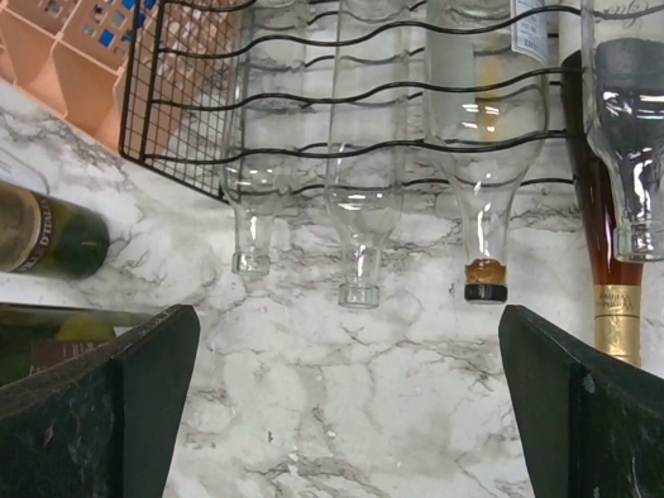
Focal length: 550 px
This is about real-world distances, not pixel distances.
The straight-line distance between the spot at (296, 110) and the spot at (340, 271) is 15.4 cm.
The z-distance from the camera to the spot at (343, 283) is 45.6 cm.
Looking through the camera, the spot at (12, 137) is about 61.1 cm away.
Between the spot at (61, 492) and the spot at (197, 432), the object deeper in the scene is the spot at (197, 432).
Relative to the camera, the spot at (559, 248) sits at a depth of 41.0 cm.
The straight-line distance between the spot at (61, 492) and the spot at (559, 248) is 39.2 cm.
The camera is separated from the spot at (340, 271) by 46.6 cm.
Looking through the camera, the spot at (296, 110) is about 50.2 cm away.
